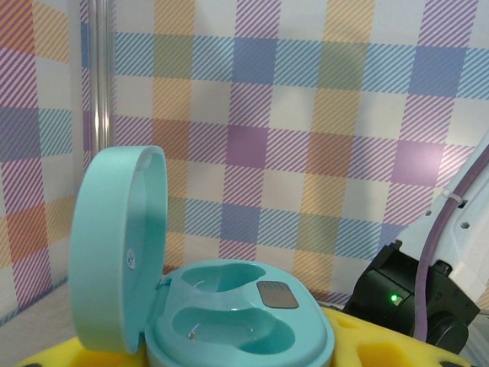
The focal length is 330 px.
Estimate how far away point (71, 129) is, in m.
0.688
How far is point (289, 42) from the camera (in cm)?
66.1
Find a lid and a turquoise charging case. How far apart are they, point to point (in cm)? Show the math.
Lid: pixel (119, 227), depth ≈ 6.2 cm
Turquoise charging case: pixel (233, 331), depth ≈ 8.2 cm
Offset in the image plane ≈ 3.5 cm
Depth offset = 8.2 - 6.2 = 2.0 cm
Straight-line distance = √(offset in the image plane² + depth offset²) = √(3.5² + 2.0²) = 4.0 cm
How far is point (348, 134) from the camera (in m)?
0.682
